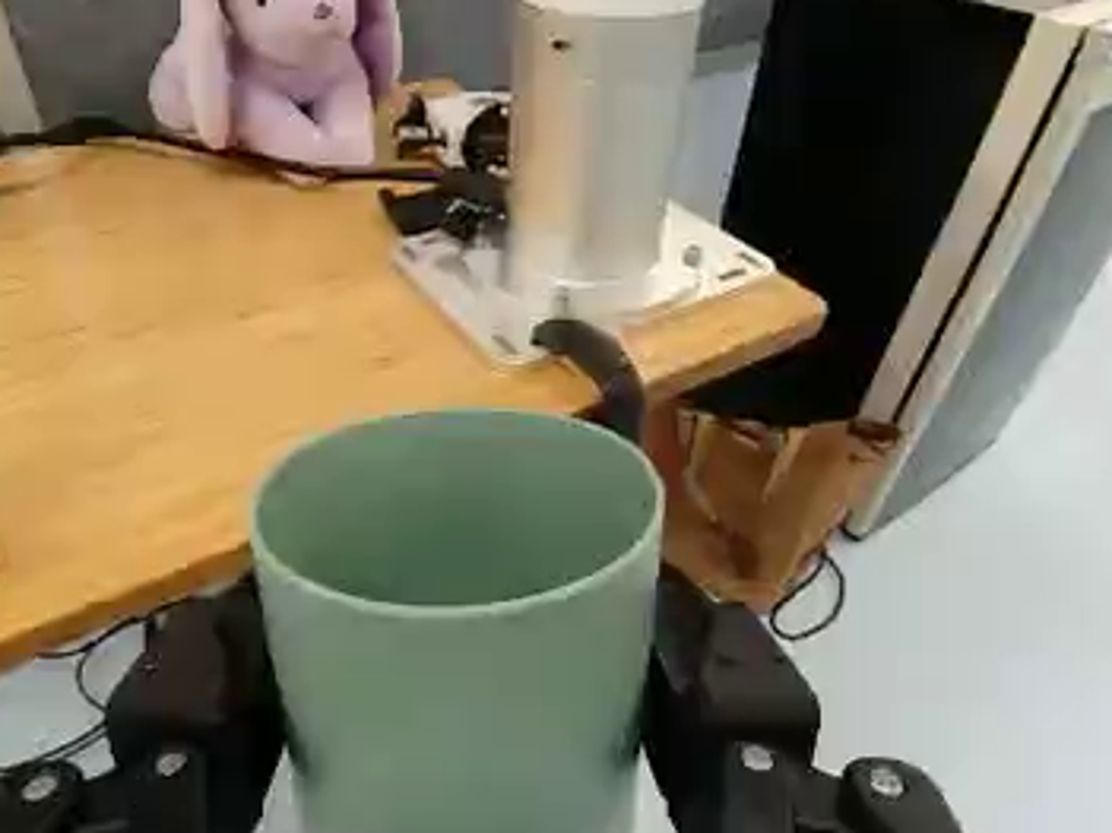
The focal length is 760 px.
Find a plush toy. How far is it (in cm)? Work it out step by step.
Location: (283, 52)
Edge pixels: (183, 5), (396, 66)
Apparent size = sqrt((396 - 183)**2 + (66 - 5)**2) = 222 px
Physical size ~ 19.2 cm
Depth = focal length * physical size / apparent size = 760 * 19.2 / 222 = 65.7 cm
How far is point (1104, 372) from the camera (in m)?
1.692
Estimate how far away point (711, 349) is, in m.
0.519
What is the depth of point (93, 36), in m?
0.764
